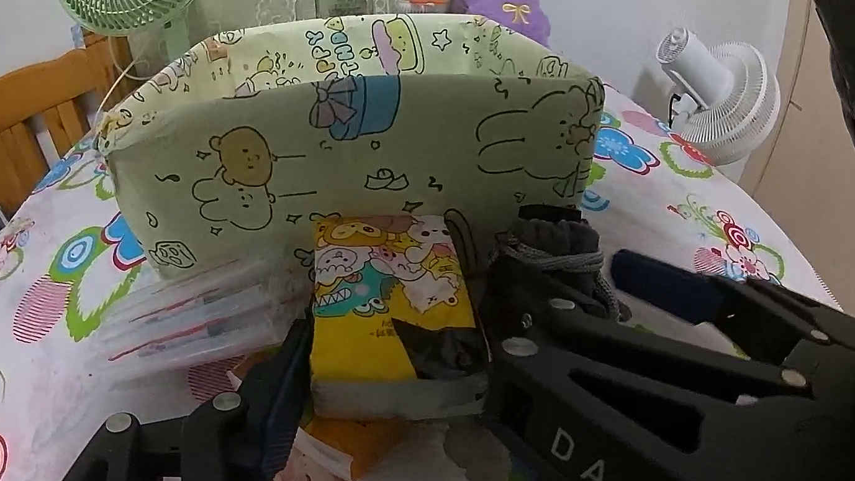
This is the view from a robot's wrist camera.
### what's the real distance the yellow cartoon tissue pack at 398,341 to the pale green cartoon fabric box at 274,128
About 73 millimeters

### From this vantage point, how far off is the yellow cartoon tissue pack at 398,341?
About 95 millimeters

### How wide does the hand have to open to take the yellow cartoon tissue pack at 398,341?
About 45 millimeters

